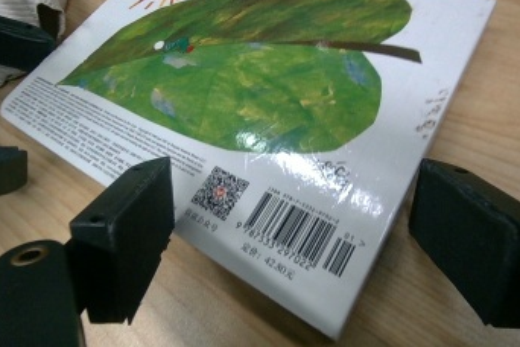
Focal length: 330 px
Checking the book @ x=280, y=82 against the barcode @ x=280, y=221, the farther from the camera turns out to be the book.
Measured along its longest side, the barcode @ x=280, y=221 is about 0.02 m.
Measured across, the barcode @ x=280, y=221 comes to 0.01 m.
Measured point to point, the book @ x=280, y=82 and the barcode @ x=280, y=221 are 0.05 m apart.
